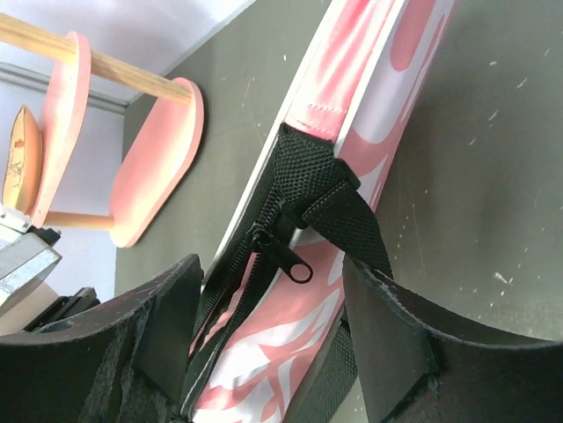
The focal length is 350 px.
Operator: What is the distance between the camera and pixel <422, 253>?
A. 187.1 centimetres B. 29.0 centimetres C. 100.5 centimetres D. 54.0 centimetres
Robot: B
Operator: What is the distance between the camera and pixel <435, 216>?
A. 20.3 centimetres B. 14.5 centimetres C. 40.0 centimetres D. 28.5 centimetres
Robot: D
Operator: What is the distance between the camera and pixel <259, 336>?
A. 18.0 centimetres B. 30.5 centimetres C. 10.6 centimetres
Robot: A
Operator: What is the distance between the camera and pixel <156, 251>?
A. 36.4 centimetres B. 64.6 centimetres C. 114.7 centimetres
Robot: B
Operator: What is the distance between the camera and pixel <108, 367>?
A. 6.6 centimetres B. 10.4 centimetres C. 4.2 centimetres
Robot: A
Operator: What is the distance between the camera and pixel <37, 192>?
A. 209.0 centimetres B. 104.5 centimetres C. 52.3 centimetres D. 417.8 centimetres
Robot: C
